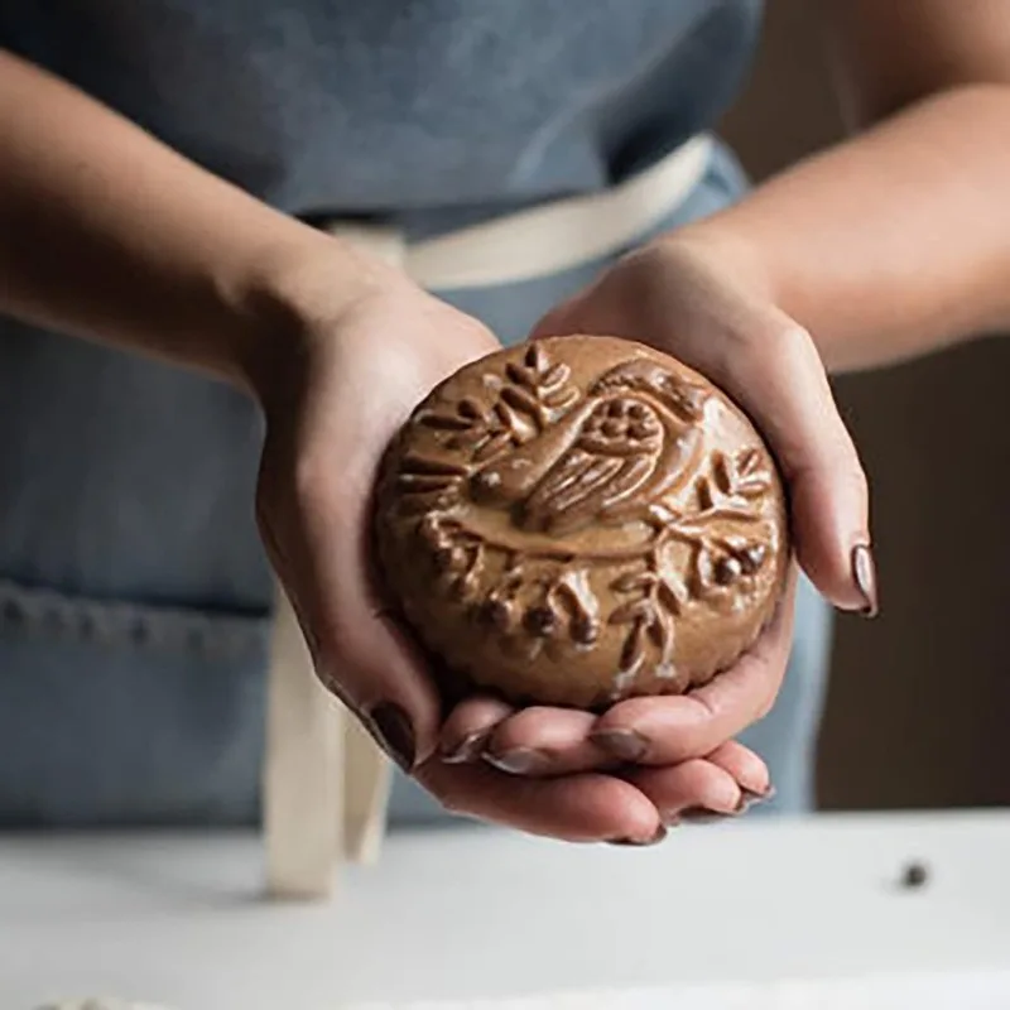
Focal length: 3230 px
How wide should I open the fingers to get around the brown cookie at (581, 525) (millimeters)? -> 93 mm
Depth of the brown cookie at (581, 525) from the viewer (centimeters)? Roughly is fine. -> 73 cm
